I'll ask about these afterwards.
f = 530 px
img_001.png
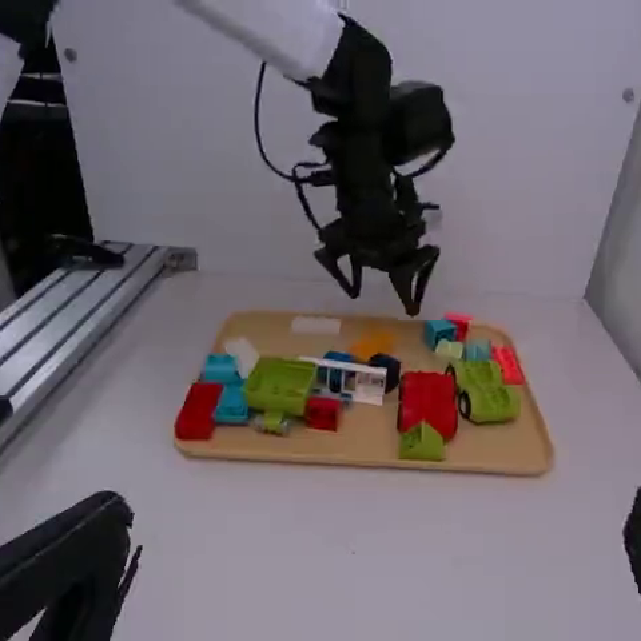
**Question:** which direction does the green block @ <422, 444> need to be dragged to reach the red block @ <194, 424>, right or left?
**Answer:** left

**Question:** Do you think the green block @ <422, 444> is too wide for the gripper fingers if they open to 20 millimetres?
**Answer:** yes

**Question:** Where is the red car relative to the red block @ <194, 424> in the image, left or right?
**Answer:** right

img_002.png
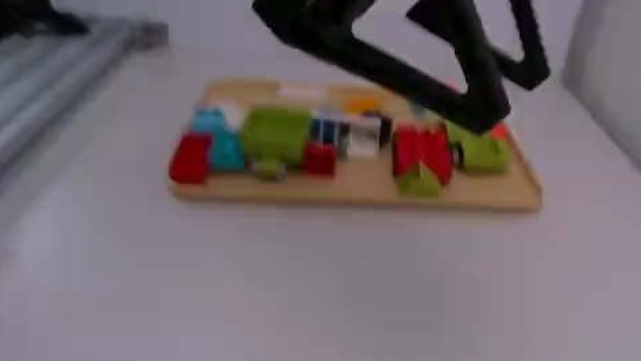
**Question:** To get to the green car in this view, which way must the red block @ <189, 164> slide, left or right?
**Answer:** right

